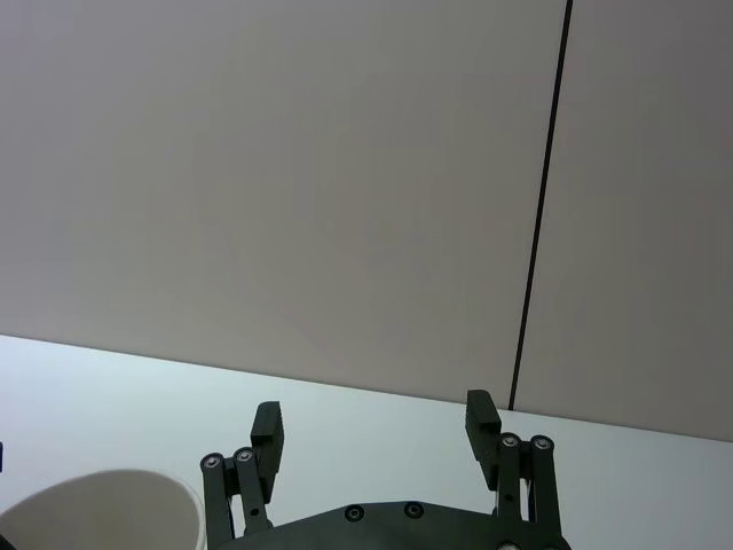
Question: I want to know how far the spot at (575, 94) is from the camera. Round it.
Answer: The camera is 32 centimetres from the spot at (575, 94).

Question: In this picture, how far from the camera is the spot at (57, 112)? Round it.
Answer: About 44 centimetres.

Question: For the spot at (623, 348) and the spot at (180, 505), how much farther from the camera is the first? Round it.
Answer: Roughly 19 centimetres.

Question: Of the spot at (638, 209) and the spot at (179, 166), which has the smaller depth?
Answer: Should be the spot at (638, 209).

